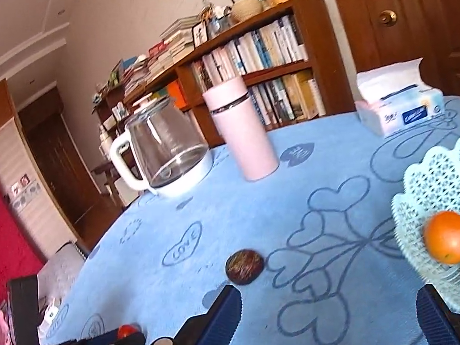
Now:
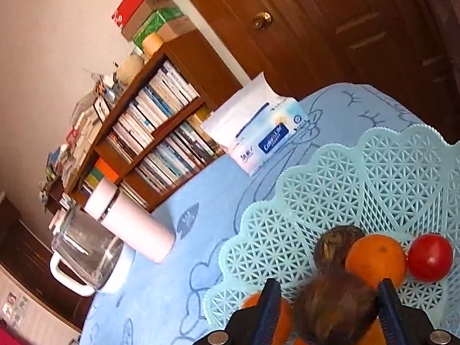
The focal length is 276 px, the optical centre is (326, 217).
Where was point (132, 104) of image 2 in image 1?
[232, 42]
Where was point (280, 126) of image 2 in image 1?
[424, 108]
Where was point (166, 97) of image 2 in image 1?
[271, 49]
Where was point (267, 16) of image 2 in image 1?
[393, 16]
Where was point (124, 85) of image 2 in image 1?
[233, 21]
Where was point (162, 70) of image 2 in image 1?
[278, 23]
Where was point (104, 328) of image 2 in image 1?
[151, 226]
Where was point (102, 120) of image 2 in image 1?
[195, 45]
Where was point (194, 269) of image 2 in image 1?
[315, 192]
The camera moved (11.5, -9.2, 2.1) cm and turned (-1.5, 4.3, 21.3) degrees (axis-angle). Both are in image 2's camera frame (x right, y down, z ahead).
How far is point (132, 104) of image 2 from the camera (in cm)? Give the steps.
In image 1: (232, 42)
Lens distortion: too large to triangulate
Estimated depth: about 95.5 cm
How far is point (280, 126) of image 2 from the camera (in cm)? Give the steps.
In image 1: (424, 108)
Lens distortion: too large to triangulate
Estimated depth: about 37.6 cm
